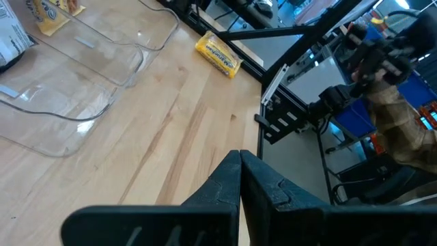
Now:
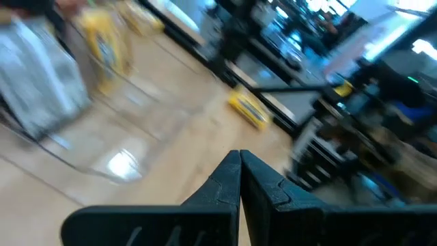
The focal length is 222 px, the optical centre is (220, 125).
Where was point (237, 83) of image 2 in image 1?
[205, 29]
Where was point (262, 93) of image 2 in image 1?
[232, 41]
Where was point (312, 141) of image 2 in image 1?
[281, 86]
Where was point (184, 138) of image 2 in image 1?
[149, 84]
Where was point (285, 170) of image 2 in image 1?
[255, 115]
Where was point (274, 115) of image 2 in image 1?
[243, 62]
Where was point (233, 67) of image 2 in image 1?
[201, 12]
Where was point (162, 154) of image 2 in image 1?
[125, 101]
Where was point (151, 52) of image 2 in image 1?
out of view
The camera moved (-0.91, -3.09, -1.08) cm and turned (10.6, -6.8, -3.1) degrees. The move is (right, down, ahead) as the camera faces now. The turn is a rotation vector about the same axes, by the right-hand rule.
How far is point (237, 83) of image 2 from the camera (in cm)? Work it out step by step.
Same point in image 1: (205, 29)
Lens distortion: small
With the camera's turn undone = (205, 29) rotated by (-10.6, 6.8, 3.1) degrees = (235, 75)
Disparity in y = 75 − 83 = -8 px, too small to triangulate
Depth ≈ 73.5 cm
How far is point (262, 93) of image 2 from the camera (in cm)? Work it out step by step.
Same point in image 1: (232, 41)
Lens distortion: small
With the camera's turn undone = (232, 41) rotated by (-10.6, 6.8, 3.1) degrees = (261, 86)
Disparity in y = 86 − 93 = -7 px, too small to triangulate
Depth ≈ 73.7 cm
